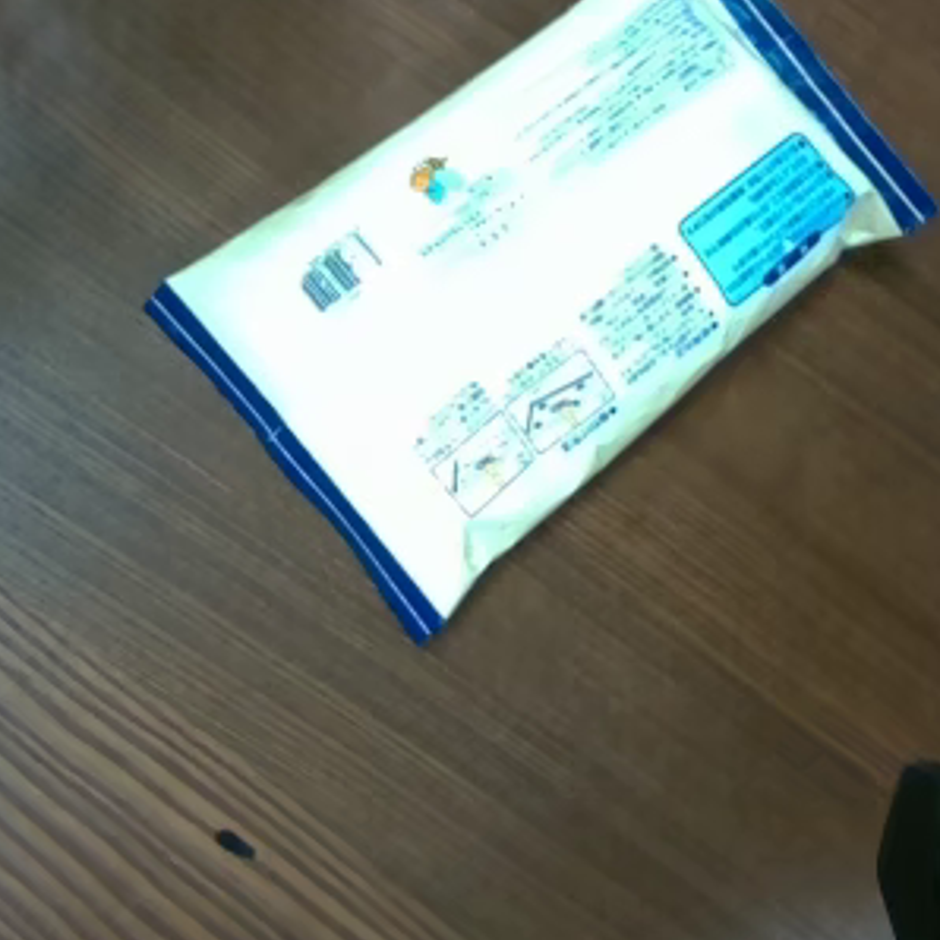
Planning a pinch grasp: is the packet at [458, 320] narrower than the 20 centimetres finger gap?
[a] Yes [b] No
[a]
How long is it, the packet at [458, 320]?
[a] 23.1 centimetres [b] 40.1 centimetres [c] 13.3 centimetres
[a]
How much distance separates the camera from the packet at [458, 320]?
[a] 8.6 centimetres [b] 32.6 centimetres [c] 13.4 centimetres [d] 20.9 centimetres
[b]
